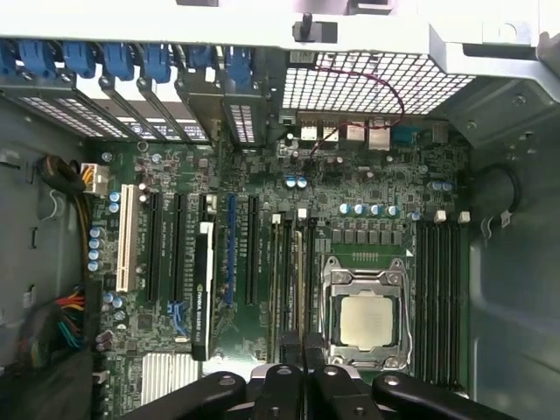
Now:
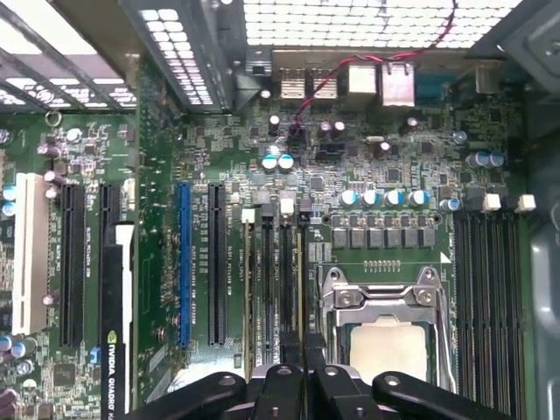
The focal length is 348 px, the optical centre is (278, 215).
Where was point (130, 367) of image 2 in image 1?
[210, 306]
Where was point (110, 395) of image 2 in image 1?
[198, 321]
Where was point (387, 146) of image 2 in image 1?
[371, 175]
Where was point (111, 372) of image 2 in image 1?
[198, 308]
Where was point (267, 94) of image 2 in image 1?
[291, 136]
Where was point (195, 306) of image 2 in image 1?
[236, 279]
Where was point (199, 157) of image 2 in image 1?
[242, 176]
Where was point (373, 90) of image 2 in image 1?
[362, 139]
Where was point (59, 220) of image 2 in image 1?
[144, 216]
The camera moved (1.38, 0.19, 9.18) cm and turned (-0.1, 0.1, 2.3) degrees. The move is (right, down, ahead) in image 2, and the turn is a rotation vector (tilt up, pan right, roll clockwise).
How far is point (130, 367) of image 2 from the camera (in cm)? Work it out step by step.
Same point in image 1: (210, 306)
Lens distortion: small
Without the rotation = (210, 306) rotated by (0.1, -0.1, -2.3) degrees = (213, 308)
Parallax in x = 213 - 130 = 83 px
Pixels from centre = 213 - 278 = -65 px
Depth = (focal length × move right - pixels from centre × move ahead) / parallax = (348 × 1.38 - (-65) × 9.18) / 83 = (480.24 - (-596.7)) / 83 = 1076.94 / 83 = 13.0 cm
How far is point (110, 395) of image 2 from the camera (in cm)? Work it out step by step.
Same point in image 1: (198, 321)
Lens distortion: small
Without the rotation = (198, 321) rotated by (0.1, -0.1, -2.3) degrees = (202, 324)
Parallax in x = 202 - 110 = 92 px
Pixels from centre = 202 - 278 = -76 px
Depth = (focal length × move right - pixels from centre × move ahead) / parallax = (348 × 1.38 - (-76) × 9.18) / 92 = (480.24 - (-697.68)) / 92 = 1177.92 / 92 = 12.8 cm
